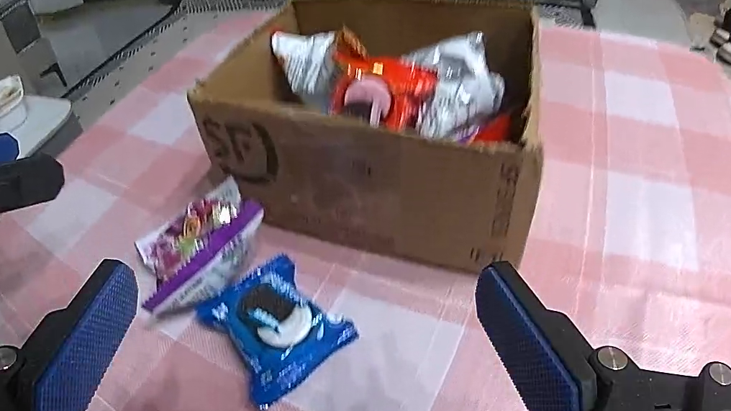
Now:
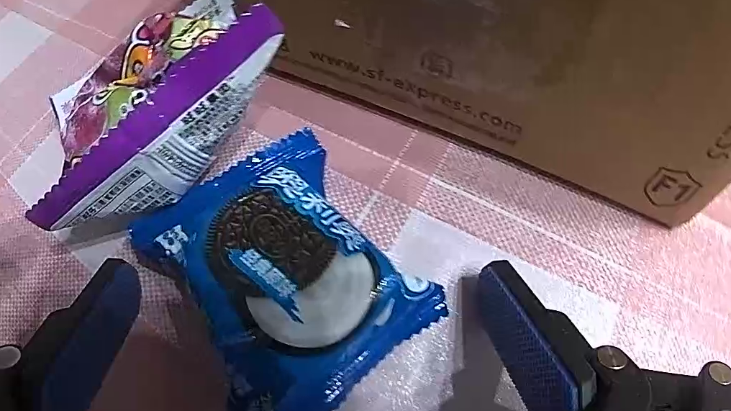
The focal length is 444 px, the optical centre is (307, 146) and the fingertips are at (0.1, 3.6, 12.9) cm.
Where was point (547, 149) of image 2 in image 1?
[410, 248]
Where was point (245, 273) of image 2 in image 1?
[256, 319]
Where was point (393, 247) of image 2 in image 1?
[331, 308]
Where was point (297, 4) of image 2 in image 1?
[271, 191]
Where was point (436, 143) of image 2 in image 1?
[355, 252]
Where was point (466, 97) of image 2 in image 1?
[362, 228]
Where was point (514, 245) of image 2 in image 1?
[397, 300]
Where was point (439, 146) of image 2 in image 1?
[357, 254]
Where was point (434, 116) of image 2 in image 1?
[351, 238]
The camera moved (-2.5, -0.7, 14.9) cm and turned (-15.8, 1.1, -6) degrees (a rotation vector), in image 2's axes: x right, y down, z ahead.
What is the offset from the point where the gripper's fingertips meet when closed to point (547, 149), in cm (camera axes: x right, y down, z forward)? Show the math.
Match in image 1: (410, 248)
Lens distortion: too large to triangulate
Estimated depth ≈ 13.6 cm
Right of the camera ≈ 8.3 cm
Down from the camera ≈ 0.1 cm
Offset = (right, down, depth) - fingertips = (8.3, 0.1, 13.6) - (0.1, 3.6, 12.9) = (8.2, -3.5, 0.7) cm
Would the fingertips close on that exact spot? no
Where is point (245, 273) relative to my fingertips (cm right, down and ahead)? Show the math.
Match in image 1: (256, 319)
Lens distortion: too large to triangulate
Estimated depth ≈ 11.9 cm
Right of the camera = (x - centre x) * depth / focal length = (245 - 307) * 11.9 / 444 = -1.7 cm
Down from the camera = (y - centre y) * depth / focal length = (273 - 146) * 11.9 / 444 = 3.4 cm
Offset = (right, down, depth) - fingertips = (-1.7, 3.4, 11.9) - (0.1, 3.6, 12.9) = (-1.8, -0.2, -1.0) cm
Would the fingertips close on that exact spot? yes
